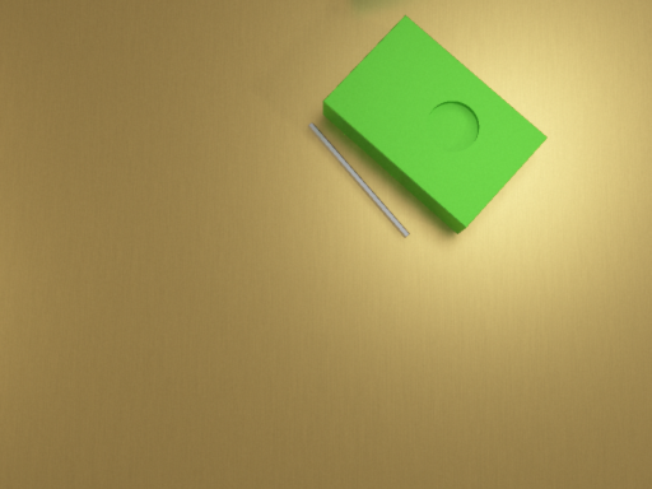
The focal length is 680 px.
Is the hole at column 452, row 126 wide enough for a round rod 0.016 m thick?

yes

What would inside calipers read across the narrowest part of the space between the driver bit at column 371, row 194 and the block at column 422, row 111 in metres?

around 0.008 m

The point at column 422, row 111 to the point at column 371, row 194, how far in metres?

around 0.053 m

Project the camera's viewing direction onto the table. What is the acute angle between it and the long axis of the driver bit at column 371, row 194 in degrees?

around 41°

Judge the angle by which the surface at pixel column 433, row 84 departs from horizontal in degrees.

around 0°

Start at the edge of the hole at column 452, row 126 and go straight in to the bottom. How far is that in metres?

around 0.004 m

